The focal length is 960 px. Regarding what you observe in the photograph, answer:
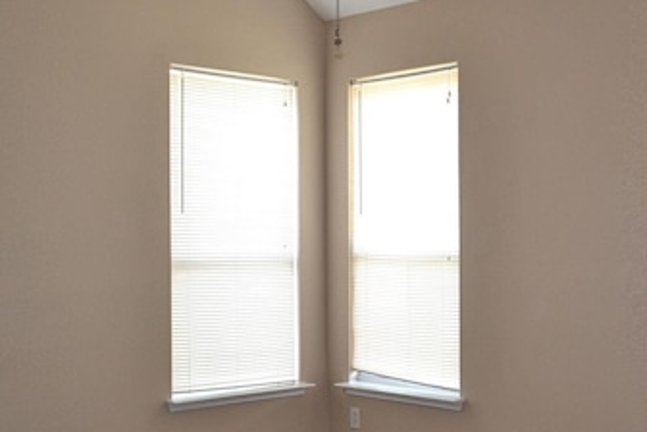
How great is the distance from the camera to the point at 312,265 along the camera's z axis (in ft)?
18.7

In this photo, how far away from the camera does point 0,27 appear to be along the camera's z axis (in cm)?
462

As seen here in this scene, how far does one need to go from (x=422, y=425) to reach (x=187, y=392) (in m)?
1.26

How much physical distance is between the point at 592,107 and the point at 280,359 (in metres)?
2.30

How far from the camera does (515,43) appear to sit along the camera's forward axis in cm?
475

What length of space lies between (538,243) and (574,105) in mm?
693

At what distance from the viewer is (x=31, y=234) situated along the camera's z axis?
4.70 m

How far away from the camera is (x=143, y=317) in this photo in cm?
502

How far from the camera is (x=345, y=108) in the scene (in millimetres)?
5652

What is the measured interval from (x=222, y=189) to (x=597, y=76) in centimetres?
211

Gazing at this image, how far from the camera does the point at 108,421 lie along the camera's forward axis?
4.89 metres

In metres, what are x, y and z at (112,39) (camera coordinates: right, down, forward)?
(-1.05, -0.88, 4.96)

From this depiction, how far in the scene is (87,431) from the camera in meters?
4.82

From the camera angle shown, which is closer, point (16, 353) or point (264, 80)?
point (16, 353)

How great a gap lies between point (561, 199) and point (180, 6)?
7.34 feet

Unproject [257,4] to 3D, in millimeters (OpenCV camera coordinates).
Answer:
(-366, -1180, 5466)

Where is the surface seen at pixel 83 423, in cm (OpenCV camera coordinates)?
(-116, 101, 481)

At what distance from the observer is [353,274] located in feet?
18.3

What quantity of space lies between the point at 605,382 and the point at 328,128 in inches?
91.1

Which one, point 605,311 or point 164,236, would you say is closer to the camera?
point 605,311
